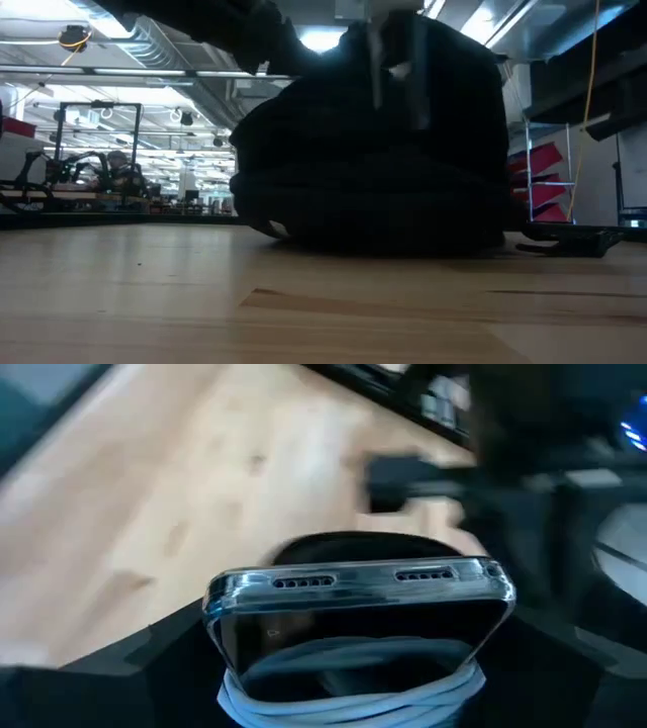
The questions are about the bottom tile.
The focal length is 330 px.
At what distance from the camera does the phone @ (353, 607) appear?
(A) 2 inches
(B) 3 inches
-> B
